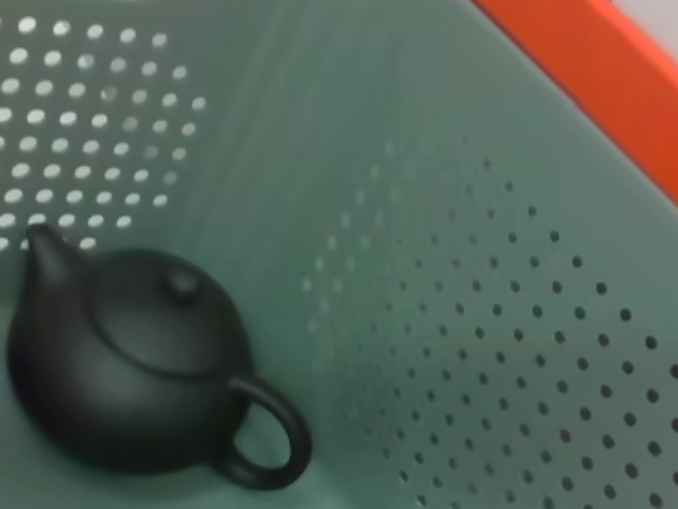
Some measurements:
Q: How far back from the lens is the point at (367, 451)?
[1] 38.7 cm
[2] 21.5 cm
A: [1]
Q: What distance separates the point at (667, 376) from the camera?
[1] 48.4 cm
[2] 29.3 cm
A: [2]
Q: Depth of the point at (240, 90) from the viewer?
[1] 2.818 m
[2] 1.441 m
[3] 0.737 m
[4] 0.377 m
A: [4]
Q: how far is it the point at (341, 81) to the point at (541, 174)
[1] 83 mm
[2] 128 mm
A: [1]
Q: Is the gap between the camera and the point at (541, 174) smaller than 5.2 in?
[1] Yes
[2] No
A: [2]
